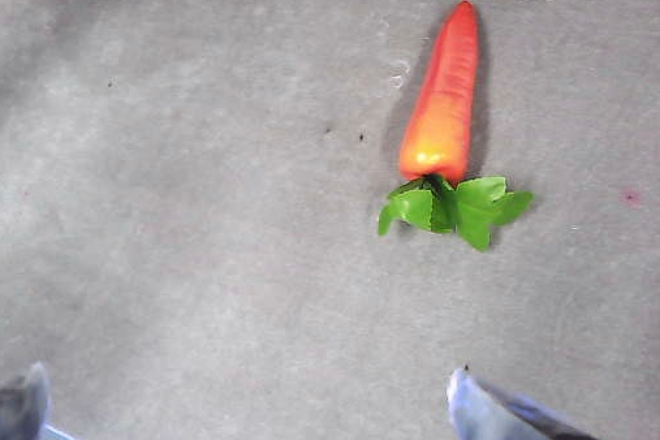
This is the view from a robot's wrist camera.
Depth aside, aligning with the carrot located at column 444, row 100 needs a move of eleven centimetres right and four centimetres up.
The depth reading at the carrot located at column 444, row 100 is thirty-five centimetres.
